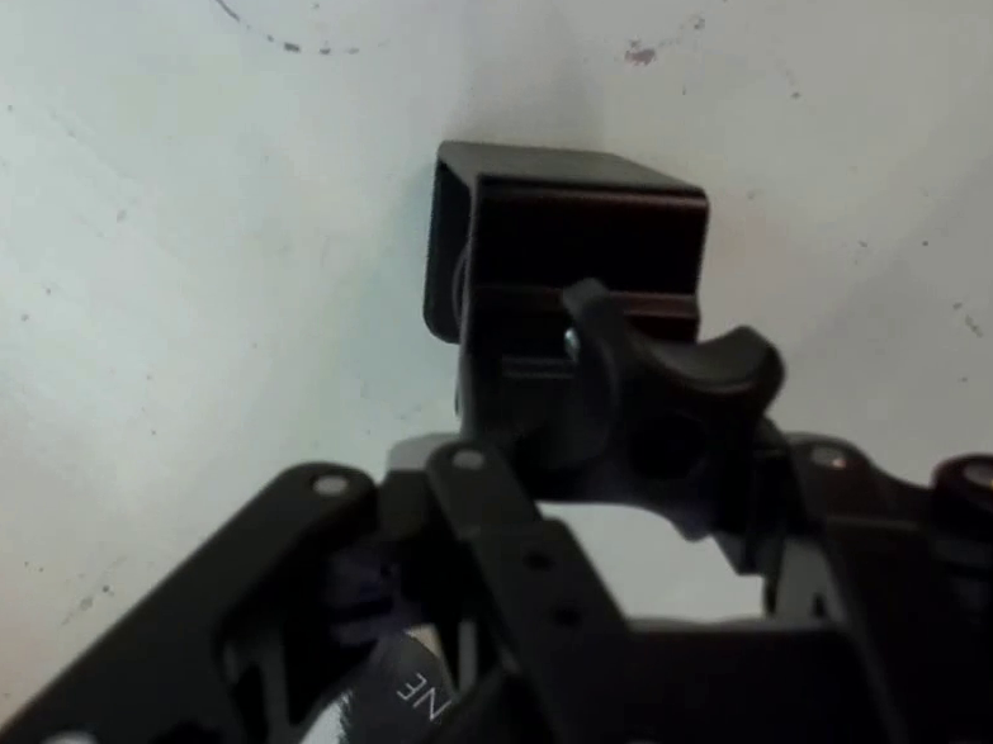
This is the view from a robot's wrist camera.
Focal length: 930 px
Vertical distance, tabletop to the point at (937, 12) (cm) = 0.0
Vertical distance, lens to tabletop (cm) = 23.6
